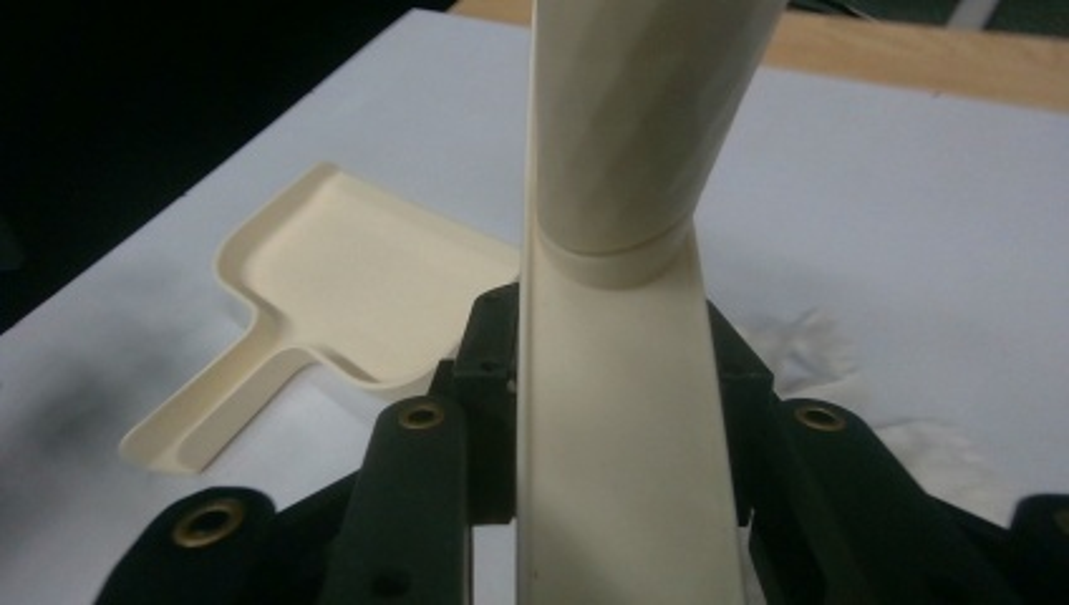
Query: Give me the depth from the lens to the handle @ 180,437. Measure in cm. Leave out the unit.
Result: 24.9
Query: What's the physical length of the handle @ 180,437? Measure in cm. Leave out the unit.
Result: 7.9
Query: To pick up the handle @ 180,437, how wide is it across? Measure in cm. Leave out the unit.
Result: 3.2
